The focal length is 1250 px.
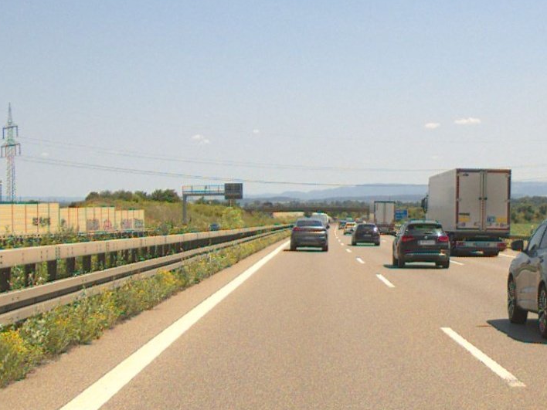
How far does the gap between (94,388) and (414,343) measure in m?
5.64

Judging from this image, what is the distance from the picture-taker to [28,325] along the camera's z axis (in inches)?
538

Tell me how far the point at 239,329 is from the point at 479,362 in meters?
4.91

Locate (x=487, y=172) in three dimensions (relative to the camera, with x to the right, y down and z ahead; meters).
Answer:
(9.92, -1.43, 57.33)

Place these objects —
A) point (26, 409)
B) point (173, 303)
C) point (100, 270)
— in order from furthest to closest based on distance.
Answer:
point (173, 303) → point (100, 270) → point (26, 409)

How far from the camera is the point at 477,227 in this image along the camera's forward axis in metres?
57.1

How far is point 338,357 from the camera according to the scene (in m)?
14.1

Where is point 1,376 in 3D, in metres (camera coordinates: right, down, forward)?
(-2.41, 1.46, 11.23)

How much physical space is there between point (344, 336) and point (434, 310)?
525 centimetres

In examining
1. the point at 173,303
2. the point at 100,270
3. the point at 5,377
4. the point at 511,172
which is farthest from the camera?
the point at 511,172

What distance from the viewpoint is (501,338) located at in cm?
1664

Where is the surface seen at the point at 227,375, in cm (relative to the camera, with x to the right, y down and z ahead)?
(-46, 163, 1251)

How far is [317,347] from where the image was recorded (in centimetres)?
1521

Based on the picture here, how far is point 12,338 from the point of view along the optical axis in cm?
1178

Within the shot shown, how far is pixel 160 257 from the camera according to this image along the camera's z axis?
28.3m

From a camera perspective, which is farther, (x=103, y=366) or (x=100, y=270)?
(x=100, y=270)

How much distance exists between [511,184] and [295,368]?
45.3 metres

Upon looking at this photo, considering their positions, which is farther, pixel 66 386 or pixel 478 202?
pixel 478 202

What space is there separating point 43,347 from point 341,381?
3230 millimetres

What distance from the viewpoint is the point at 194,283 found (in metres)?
29.5

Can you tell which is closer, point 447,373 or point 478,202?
point 447,373

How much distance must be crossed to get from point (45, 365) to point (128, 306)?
5872 millimetres

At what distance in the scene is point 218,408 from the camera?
10.3 metres
